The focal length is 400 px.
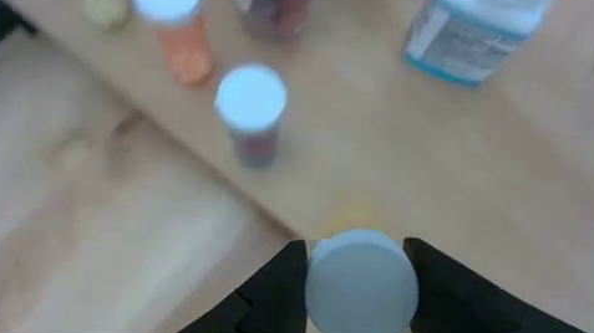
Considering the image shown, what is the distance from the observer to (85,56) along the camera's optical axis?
8.80 inches

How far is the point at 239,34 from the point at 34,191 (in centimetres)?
15.4

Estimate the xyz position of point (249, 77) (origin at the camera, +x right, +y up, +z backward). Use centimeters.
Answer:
(-1.8, 3.4, -15.8)

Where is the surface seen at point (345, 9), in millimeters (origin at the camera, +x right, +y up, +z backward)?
(29, 93, -244)

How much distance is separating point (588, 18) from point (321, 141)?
0.848 feet

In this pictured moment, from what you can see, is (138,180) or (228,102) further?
(138,180)

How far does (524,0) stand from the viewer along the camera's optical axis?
0.17 meters

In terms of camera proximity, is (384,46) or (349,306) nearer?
(349,306)

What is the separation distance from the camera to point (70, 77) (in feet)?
0.88

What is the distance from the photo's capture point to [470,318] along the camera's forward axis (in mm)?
63

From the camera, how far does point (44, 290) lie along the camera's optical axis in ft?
0.75

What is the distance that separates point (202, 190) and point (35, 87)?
0.12 m

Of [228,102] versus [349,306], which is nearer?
[349,306]

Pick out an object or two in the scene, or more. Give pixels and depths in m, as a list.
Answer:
- white-capped yellowish bottle (363,287): 0.087 m

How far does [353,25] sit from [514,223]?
0.478 feet

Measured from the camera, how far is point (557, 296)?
0.668 ft

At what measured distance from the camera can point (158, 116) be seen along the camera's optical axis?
217mm

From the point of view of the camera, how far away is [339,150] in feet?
0.72
